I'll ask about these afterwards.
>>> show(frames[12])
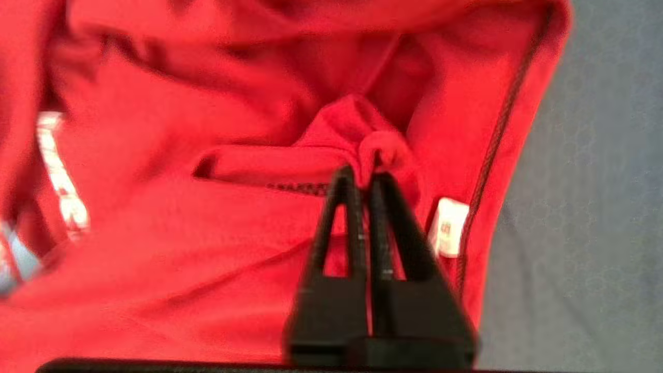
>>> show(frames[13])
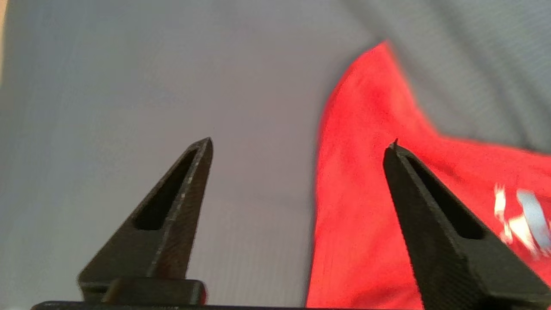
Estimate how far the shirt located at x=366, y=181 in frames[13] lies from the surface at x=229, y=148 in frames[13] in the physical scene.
Roughly 5.5 inches

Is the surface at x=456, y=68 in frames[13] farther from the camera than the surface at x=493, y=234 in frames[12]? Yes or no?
Yes

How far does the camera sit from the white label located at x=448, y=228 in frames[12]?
Roughly 5.9 inches

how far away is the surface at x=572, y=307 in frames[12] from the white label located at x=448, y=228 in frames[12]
Roughly 3.1 inches

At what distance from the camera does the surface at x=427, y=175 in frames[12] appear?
Roughly 5.4 inches

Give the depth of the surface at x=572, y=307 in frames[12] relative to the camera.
Roughly 6.4 inches

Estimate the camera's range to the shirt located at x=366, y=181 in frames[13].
Roughly 11.1 inches

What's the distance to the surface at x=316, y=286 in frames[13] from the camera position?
Roughly 10.8 inches

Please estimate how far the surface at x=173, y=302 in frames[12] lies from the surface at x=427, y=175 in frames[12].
Roughly 5.0 inches

